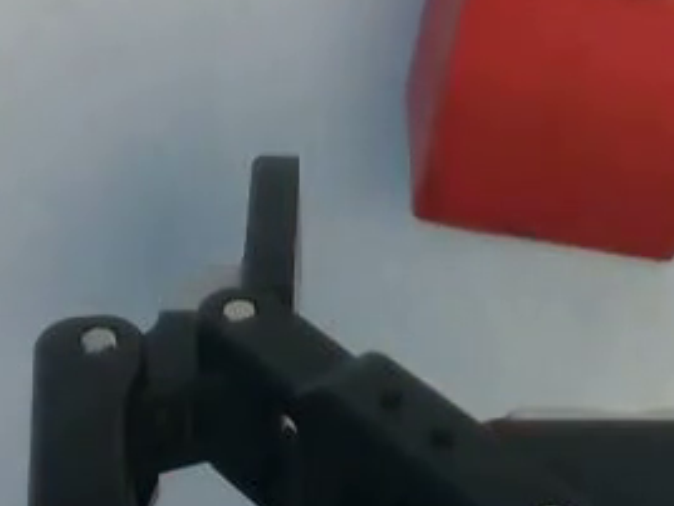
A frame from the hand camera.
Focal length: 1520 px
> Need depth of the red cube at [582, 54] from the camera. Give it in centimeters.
Approx. 24 cm
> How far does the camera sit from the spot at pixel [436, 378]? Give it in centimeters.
Approx. 35 cm
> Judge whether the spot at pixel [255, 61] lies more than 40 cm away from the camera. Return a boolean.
False
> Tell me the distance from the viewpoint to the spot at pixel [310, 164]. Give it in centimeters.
Approx. 32 cm
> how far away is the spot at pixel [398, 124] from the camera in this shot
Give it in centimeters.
Approx. 31 cm
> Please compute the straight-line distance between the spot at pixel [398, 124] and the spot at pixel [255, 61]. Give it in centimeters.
Approx. 3 cm
